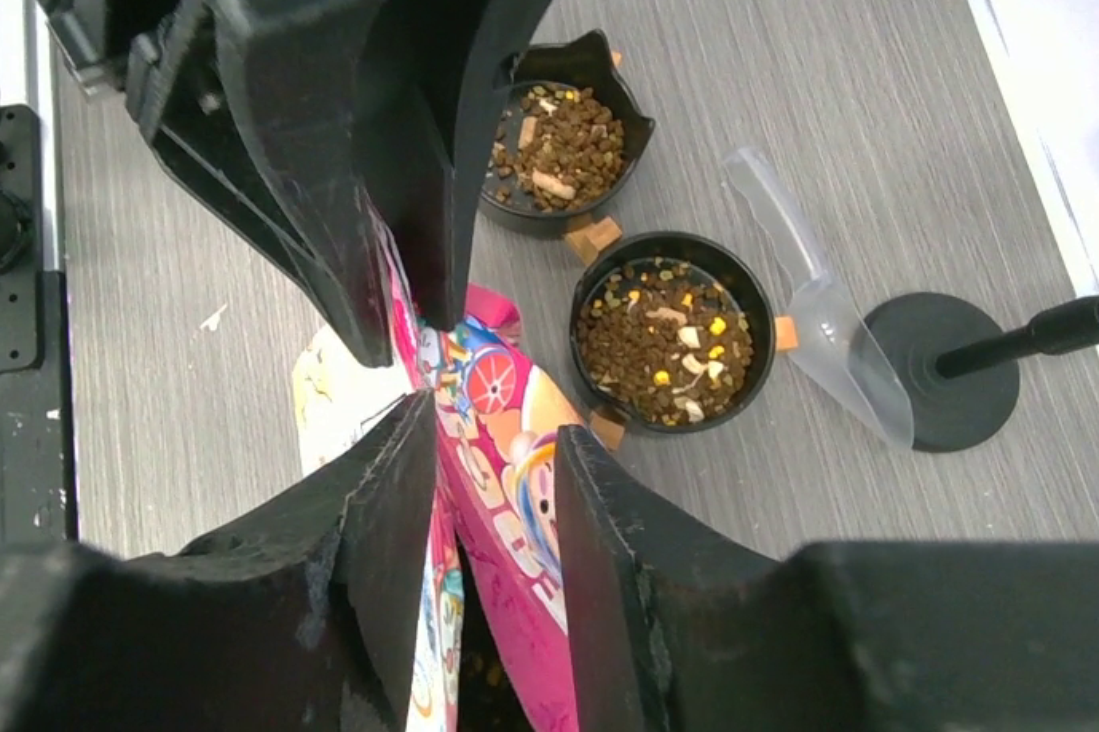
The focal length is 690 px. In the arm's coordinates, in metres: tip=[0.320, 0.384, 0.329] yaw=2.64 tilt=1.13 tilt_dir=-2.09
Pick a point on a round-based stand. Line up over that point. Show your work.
Round-based stand: pixel (924, 324)
Spot straight below the gripper: (480, 457)
Error right in the picture ≈ 0.303 m
Error up in the picture ≈ 0.115 m
Picture right, in the arm's axes = (cos(yaw), sin(yaw)) = (cos(2.64), sin(2.64)) = (-0.877, 0.481)
Picture up, in the arm's axes = (-sin(yaw), cos(yaw)) = (-0.481, -0.877)
Move = error right × picture right + error up × picture up = 0.303 × (-0.877, 0.481) + 0.115 × (-0.481, -0.877) = (-0.321, 0.045) m
New position = tip + move = (0.320, 0.384) + (-0.321, 0.045) = (-0.001, 0.429) m
Distance to move = √((-0.321)² + 0.045²) = 0.324 m
Lined up before moving (within 0.02 m)? 0.324 ≥ 0.02, so no
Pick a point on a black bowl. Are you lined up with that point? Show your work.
Black bowl: pixel (567, 66)
Spot straight below the gripper: (480, 457)
Error right in the picture ≈ 0.058 m
Error up in the picture ≈ 0.286 m
Picture right, in the arm's axes = (cos(yaw), sin(yaw)) = (cos(2.64), sin(2.64)) = (-0.877, 0.481)
Picture up, in the arm's axes = (-sin(yaw), cos(yaw)) = (-0.481, -0.877)
Move = error right × picture right + error up × picture up = 0.058 × (-0.877, 0.481) + 0.286 × (-0.481, -0.877) = (-0.188, -0.223) m
New position = tip + move = (0.320, 0.384) + (-0.188, -0.223) = (0.132, 0.161) m
Distance to move = √((-0.188)² + (-0.223)²) = 0.292 m
Lined up (within 0.02 m)? 0.292 ≥ 0.02, so no
